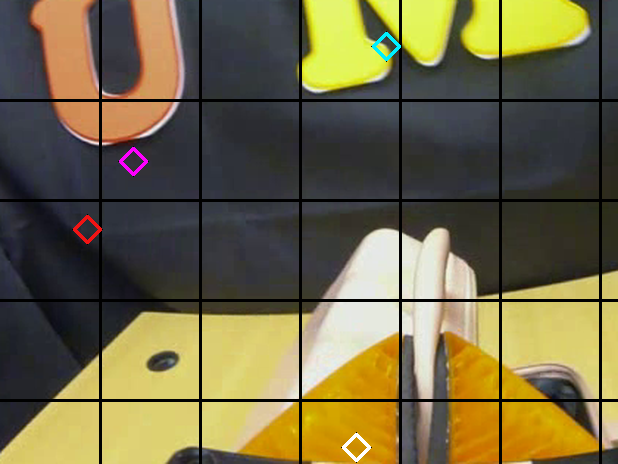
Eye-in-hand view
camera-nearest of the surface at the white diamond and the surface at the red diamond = The surface at the white diamond
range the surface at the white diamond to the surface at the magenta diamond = 647 millimeters
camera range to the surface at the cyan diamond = 477 millimeters
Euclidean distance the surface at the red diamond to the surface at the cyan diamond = 578 millimeters
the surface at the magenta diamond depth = 657 millimeters
